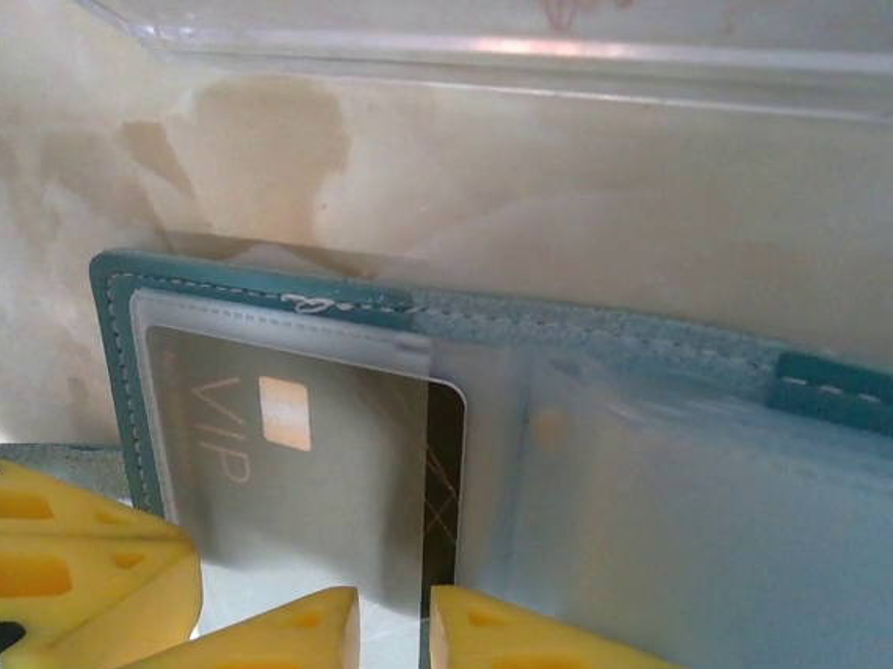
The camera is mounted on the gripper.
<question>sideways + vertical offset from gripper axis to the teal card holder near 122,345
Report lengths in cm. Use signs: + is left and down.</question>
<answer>4.7, -3.2</answer>
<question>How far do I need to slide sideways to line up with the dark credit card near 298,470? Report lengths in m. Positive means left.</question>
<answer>0.015</answer>
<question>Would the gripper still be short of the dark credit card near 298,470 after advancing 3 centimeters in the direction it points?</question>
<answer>no</answer>
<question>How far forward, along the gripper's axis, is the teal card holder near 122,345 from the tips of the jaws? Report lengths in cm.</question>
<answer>3.0</answer>
